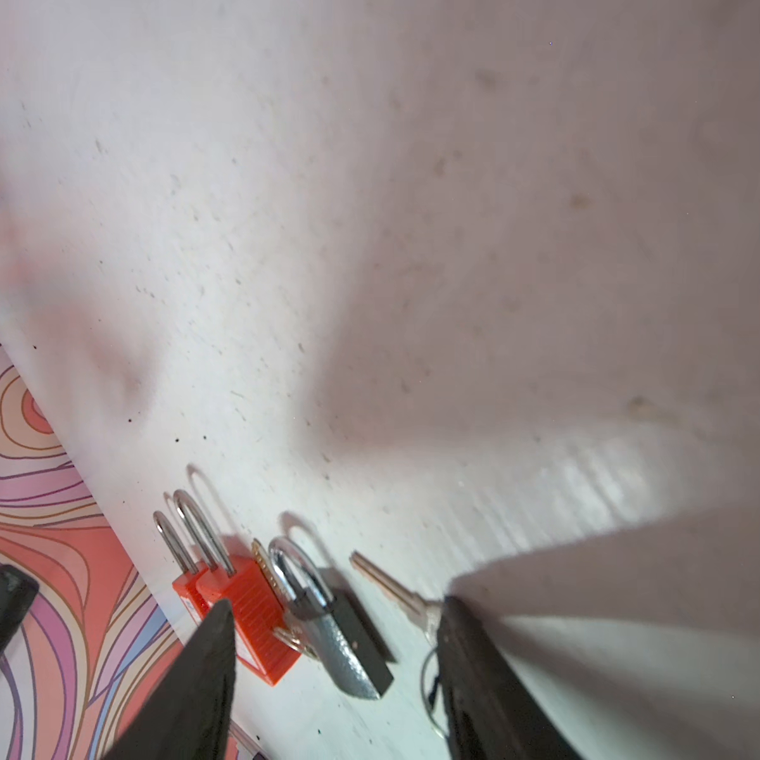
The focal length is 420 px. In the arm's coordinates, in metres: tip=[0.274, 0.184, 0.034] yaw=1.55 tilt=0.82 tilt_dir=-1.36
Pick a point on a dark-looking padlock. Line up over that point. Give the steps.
Dark-looking padlock: at (330, 624)
Going straight down, the gripper lands at: (388, 553)
Offset right in the picture ≈ -0.010 m
Offset up in the picture ≈ -0.034 m
Picture right, in the arm's axes = (cos(yaw), sin(yaw)) = (cos(1.55), sin(1.55)) = (0.021, 1.000)
Picture up, in the arm's axes = (-sin(yaw), cos(yaw)) = (-1.000, 0.021)
Move = offset right × picture right + offset up × picture up = -0.010 × (0.021, 1.000) + (-0.034) × (-1.000, 0.021) = (0.034, -0.011) m
Target = tip + move = (0.274, 0.184) + (0.034, -0.011) = (0.308, 0.173) m
Length of the move = √(0.034² + (-0.011)²) = 0.036 m
Lined up already (within 0.02 m)? 0.036 ≥ 0.02, so no
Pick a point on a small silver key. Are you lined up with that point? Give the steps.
Small silver key: at (423, 610)
Going straight down, the gripper lands at: (388, 553)
Offset right in the picture ≈ 0.012 m
Offset up in the picture ≈ -0.010 m
Picture right, in the arm's axes = (cos(yaw), sin(yaw)) = (cos(1.55), sin(1.55)) = (0.021, 1.000)
Picture up, in the arm's axes = (-sin(yaw), cos(yaw)) = (-1.000, 0.021)
Move = offset right × picture right + offset up × picture up = 0.012 × (0.021, 1.000) + (-0.010) × (-1.000, 0.021) = (0.010, 0.012) m
Target = tip + move = (0.274, 0.184) + (0.010, 0.012) = (0.284, 0.196) m
Length of the move = √(0.010² + 0.012²) = 0.016 m
Lined up (within 0.02 m)? 0.016 < 0.02, so yes
